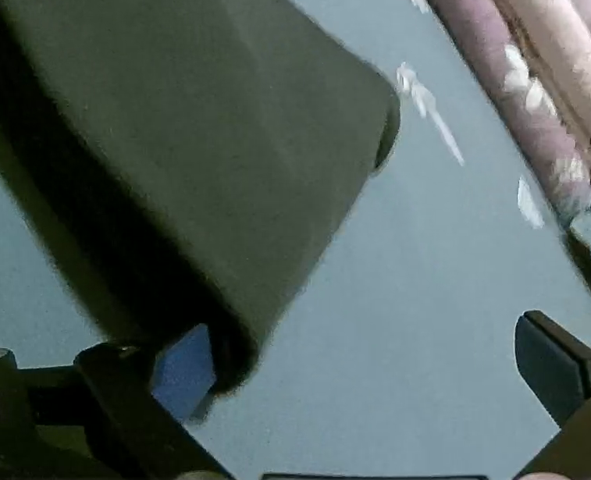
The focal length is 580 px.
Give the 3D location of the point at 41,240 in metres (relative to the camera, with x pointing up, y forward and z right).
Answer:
(-0.001, 0.158, -0.074)

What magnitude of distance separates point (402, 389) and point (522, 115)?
0.770 metres

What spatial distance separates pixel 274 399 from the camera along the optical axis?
0.205m

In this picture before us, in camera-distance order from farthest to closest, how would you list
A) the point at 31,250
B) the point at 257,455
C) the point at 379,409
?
the point at 379,409 → the point at 257,455 → the point at 31,250

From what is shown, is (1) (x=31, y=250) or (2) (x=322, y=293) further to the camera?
(2) (x=322, y=293)

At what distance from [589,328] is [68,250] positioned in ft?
2.368

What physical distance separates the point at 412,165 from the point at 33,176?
0.323m

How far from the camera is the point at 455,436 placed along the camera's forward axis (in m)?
0.296

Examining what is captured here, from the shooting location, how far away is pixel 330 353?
9.69 inches

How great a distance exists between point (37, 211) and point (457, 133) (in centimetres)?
52.8

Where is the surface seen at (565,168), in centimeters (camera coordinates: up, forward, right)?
(11.7, 90.7, 45.5)

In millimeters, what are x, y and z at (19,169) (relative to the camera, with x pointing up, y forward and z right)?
(19, 160, -84)

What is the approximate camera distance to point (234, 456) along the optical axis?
17.2 cm

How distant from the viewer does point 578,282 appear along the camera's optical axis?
784mm

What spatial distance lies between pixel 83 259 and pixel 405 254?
228 millimetres

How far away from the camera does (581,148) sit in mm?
936

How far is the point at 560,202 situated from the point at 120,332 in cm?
89.7

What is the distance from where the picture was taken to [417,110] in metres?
0.519

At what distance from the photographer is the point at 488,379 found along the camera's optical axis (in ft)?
1.195

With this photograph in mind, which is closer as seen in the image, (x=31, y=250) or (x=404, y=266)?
(x=31, y=250)

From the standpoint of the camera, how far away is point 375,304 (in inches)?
11.69

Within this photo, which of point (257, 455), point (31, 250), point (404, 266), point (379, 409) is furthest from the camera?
point (404, 266)

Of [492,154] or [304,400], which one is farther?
[492,154]
